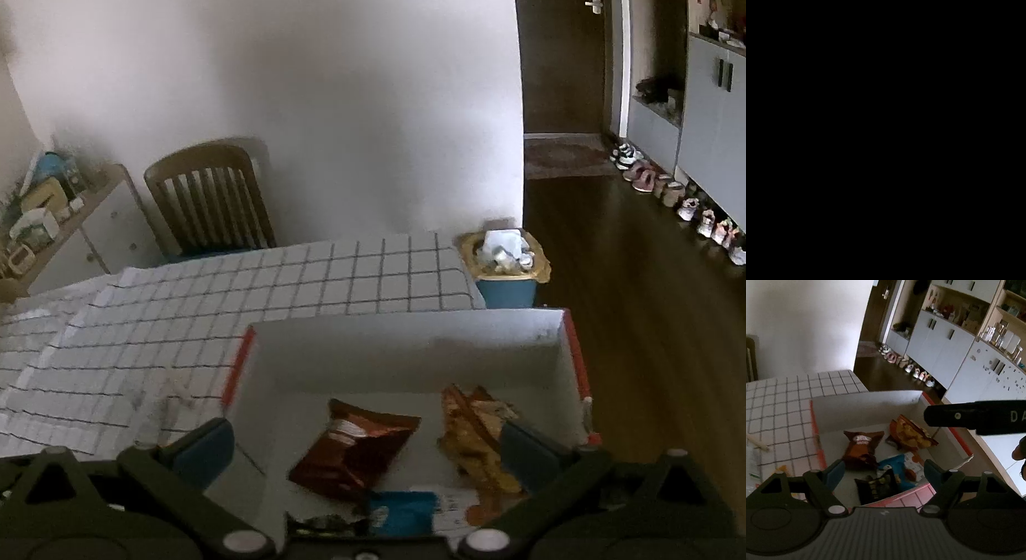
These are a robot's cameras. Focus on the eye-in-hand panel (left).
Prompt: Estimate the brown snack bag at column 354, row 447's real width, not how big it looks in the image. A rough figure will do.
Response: About 63 mm

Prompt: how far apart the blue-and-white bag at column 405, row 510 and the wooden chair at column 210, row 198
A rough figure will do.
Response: About 1214 mm

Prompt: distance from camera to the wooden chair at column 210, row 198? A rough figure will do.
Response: About 1222 mm

